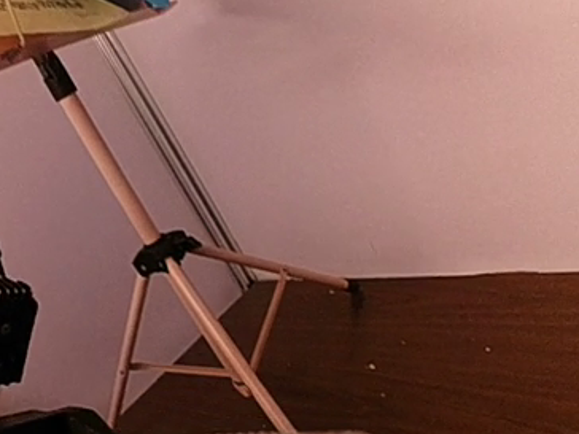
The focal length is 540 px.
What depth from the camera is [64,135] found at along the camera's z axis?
80.5 cm

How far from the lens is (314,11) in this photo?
2.067 ft

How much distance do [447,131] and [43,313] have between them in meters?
0.621

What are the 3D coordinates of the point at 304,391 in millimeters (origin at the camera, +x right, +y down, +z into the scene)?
(20, 207, 619)

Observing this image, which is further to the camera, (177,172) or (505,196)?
(177,172)

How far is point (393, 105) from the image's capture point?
636 millimetres

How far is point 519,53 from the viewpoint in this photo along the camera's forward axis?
50.8 cm

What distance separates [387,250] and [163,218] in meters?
0.395

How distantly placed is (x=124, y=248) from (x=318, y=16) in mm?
487

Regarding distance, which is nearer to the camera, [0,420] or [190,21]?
[0,420]

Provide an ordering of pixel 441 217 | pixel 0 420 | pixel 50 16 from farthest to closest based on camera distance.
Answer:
pixel 441 217 > pixel 50 16 > pixel 0 420

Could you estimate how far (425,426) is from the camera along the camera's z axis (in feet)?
1.585

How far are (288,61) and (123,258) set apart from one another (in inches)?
16.52

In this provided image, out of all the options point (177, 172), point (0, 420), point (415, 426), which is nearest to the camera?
point (0, 420)

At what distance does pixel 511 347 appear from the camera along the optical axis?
523mm

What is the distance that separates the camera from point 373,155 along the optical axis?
693 millimetres

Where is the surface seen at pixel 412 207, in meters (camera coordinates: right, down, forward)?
(0.161, -0.014, 0.698)

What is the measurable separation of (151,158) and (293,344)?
0.418 m

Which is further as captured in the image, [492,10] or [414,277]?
[414,277]

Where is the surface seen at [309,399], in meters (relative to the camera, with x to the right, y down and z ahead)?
(0.025, 0.210, 0.601)

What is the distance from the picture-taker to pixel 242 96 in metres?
0.779

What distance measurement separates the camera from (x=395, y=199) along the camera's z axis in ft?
2.322

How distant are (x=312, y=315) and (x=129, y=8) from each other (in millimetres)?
490
